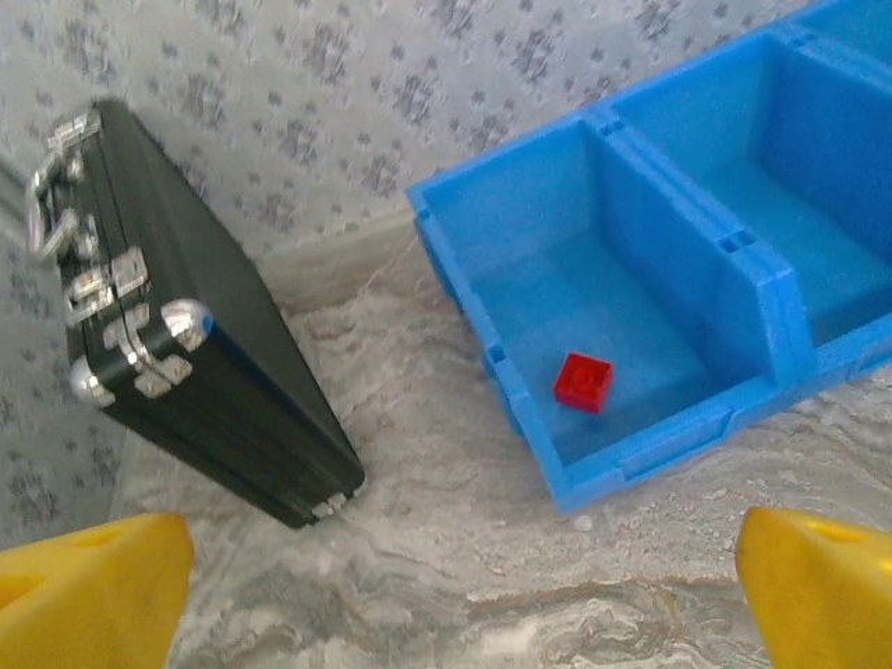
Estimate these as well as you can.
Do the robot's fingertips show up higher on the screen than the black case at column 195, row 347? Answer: No.
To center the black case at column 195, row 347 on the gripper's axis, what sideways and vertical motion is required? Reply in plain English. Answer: The sideways and vertical offset from the gripper's axis to the black case at column 195, row 347 is 115 millimetres to the left and 36 millimetres down.
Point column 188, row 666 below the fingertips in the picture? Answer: Yes.
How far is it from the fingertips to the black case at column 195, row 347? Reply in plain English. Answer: Right now, the black case at column 195, row 347 is 187 millimetres from the gripper tips.
